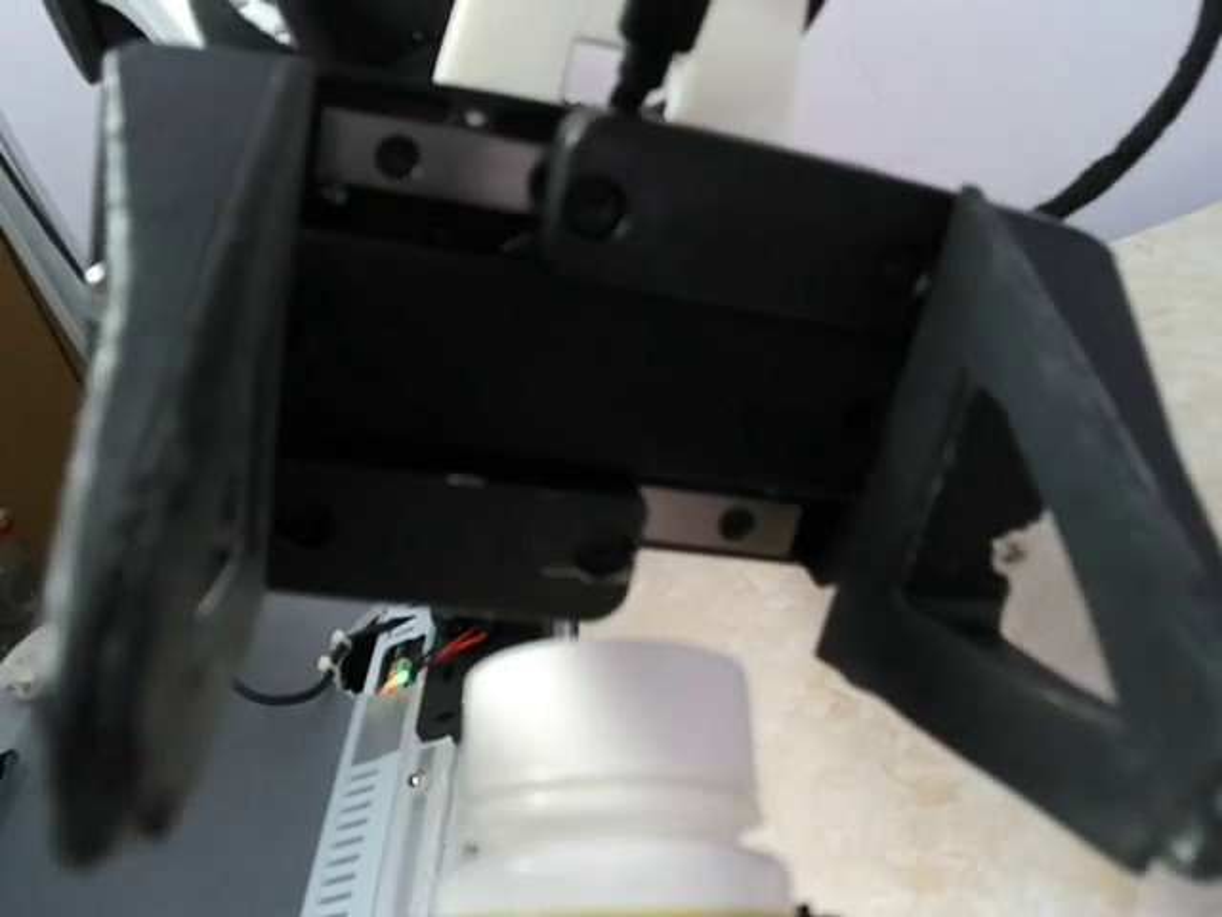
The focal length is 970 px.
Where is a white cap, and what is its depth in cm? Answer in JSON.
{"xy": [575, 715], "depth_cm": 8.1}
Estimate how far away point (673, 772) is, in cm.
7.8
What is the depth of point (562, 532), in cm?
12.4
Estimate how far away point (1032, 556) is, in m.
0.41
